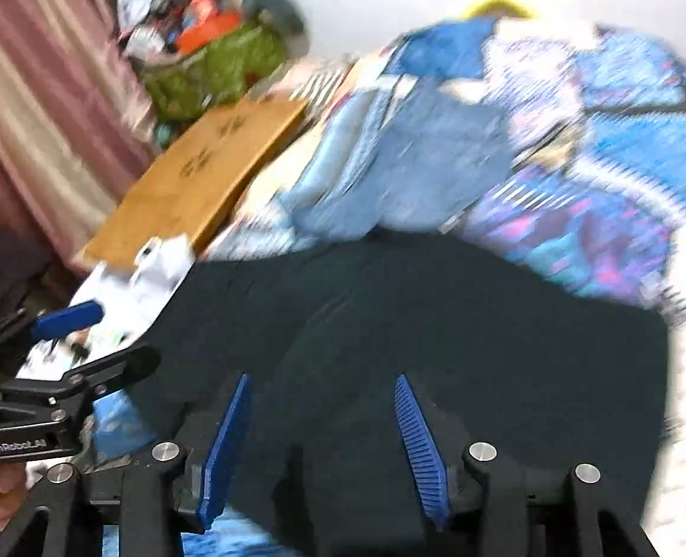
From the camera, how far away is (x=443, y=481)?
0.221ft

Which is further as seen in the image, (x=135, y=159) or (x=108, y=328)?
(x=135, y=159)

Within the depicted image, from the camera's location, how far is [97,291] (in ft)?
2.246

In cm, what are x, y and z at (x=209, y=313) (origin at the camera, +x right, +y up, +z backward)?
(-12.9, -3.4, -33.9)

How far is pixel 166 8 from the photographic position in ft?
4.075

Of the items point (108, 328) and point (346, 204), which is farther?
point (108, 328)

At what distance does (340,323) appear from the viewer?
0.774 feet

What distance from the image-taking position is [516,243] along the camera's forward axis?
0.262 meters

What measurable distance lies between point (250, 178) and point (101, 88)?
1332 mm

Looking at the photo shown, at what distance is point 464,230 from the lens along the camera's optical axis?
0.297 meters

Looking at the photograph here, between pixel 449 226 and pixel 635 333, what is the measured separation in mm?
179

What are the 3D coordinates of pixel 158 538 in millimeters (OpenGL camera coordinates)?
(-31, -45, -46)

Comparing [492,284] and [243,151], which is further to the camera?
[243,151]

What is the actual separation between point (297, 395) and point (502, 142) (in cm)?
42.0

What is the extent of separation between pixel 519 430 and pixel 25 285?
4.604 ft

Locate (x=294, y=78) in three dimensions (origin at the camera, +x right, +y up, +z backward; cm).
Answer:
(-13.0, 56.9, -92.5)

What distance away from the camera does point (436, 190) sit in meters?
0.420

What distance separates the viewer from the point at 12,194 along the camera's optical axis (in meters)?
0.956

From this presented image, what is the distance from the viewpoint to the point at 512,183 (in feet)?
0.991

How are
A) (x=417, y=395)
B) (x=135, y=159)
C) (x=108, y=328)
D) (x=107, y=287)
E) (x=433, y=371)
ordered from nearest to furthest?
(x=417, y=395) < (x=433, y=371) < (x=108, y=328) < (x=107, y=287) < (x=135, y=159)

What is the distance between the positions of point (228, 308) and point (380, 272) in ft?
0.491

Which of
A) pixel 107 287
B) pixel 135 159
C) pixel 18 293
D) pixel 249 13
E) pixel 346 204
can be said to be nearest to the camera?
pixel 346 204

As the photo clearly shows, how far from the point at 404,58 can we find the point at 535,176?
0.461 meters
